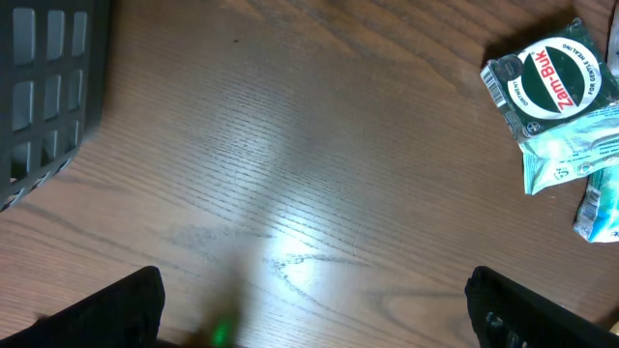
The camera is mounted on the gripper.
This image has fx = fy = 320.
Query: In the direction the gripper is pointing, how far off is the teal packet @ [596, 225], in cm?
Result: About 14.8 cm.
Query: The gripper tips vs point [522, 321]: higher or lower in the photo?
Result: In the photo, the gripper tips appear higher than point [522, 321].
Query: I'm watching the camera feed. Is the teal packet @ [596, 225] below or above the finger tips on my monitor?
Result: In the picture, the teal packet @ [596, 225] is above the finger tips.
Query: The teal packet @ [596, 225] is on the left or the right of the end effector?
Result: Going by the photo, right.
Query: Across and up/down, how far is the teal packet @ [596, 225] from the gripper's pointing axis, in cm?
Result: Shift 24.2 cm right and 8.3 cm down.
